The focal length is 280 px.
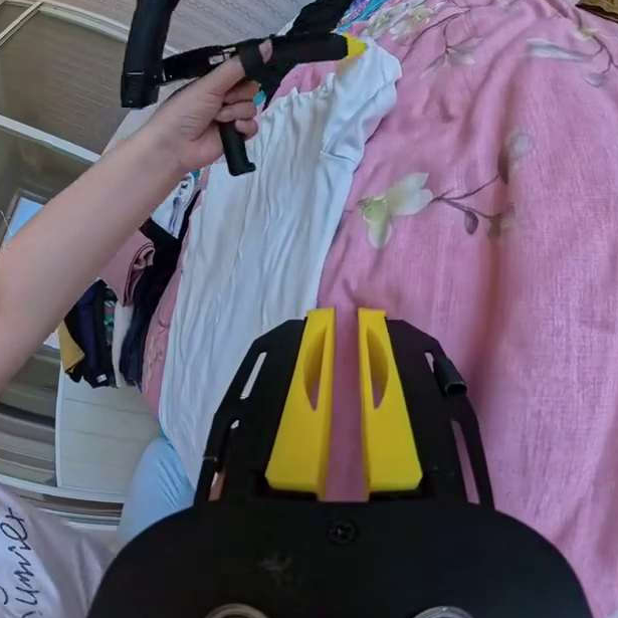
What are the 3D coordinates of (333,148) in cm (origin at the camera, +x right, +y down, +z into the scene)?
(1.8, -14.1, 22.4)

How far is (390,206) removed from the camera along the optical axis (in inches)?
6.85

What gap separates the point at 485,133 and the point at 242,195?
0.41 m

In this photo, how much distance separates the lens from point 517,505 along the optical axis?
0.07 metres

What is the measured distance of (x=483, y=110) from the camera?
137 mm

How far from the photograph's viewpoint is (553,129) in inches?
3.79

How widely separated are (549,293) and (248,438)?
12.1cm

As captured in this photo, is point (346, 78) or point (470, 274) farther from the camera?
point (346, 78)

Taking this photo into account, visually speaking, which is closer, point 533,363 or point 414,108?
point 533,363

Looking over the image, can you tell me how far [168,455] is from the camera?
563 millimetres

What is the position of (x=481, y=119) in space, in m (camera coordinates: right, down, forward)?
(0.110, -0.126, 0.138)

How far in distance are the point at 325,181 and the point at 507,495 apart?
0.801ft

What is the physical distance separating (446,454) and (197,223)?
0.65 m

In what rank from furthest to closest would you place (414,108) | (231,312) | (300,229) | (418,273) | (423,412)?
(231,312)
(300,229)
(414,108)
(418,273)
(423,412)

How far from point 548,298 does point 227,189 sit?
0.56 meters

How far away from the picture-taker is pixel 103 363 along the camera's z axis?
2.503 feet

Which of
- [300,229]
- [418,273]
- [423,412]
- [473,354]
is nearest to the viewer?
[423,412]

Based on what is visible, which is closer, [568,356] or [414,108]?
[568,356]

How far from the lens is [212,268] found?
0.46 meters

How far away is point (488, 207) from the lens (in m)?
0.12

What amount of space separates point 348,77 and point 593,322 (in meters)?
0.29

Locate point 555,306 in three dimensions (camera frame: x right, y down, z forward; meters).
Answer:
(0.097, -0.001, 0.085)

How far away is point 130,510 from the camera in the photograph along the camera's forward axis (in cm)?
44.8
